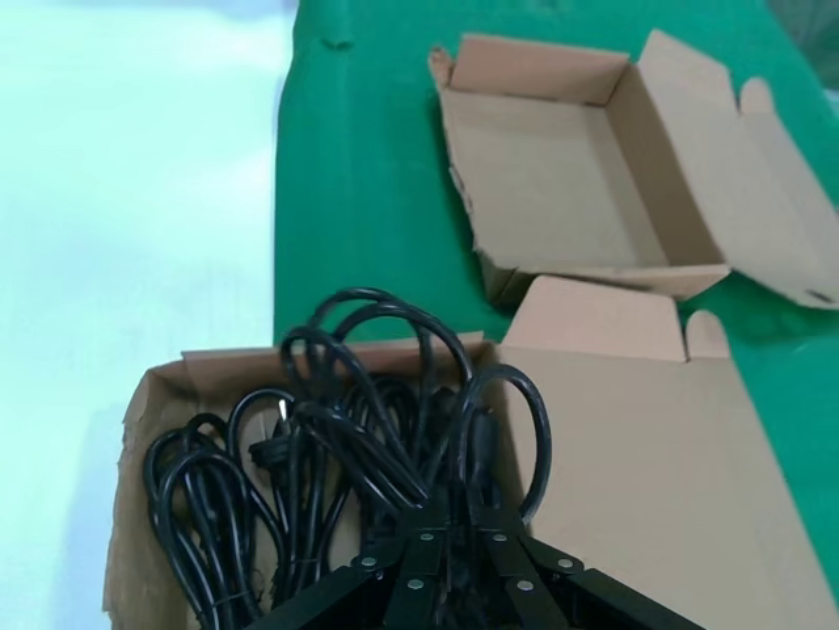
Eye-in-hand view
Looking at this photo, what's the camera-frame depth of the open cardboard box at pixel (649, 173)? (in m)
Approximately 0.477 m.
